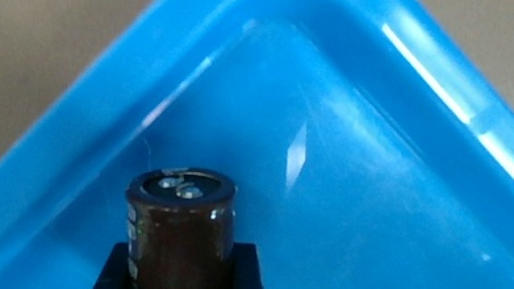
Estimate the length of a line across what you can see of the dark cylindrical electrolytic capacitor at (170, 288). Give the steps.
Real span ≈ 2.7 cm
Endpoints: (133, 288), (232, 288)
Span in the image = 232 - 133 = 99 px
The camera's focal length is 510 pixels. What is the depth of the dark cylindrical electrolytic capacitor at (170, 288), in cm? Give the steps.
Depth = focal length × real span / span in the image = 510 × 2.7 / 99 = 13.9 cm
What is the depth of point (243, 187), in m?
0.164
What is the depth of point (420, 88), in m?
0.136
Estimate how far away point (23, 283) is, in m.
0.168
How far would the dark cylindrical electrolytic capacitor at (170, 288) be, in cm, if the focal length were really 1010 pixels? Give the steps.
Depth = focal length × real span / span in the image = 1010 × 2.7 / 99 = 27.5 cm
